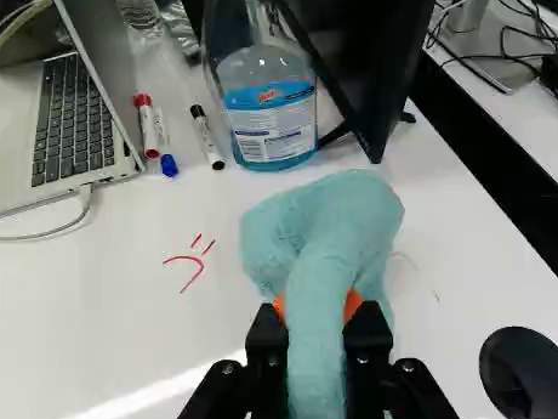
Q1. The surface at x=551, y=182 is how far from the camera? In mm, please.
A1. 334

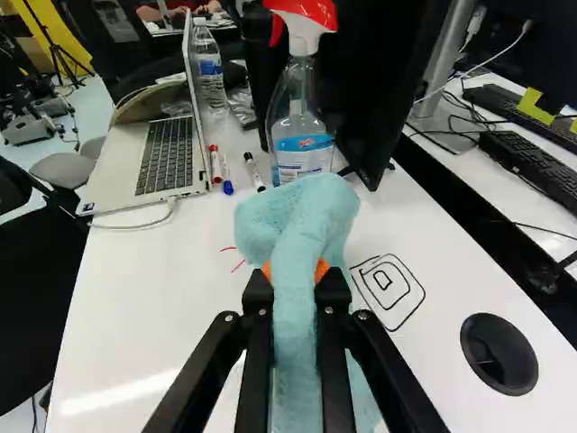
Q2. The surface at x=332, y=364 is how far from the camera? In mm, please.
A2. 98

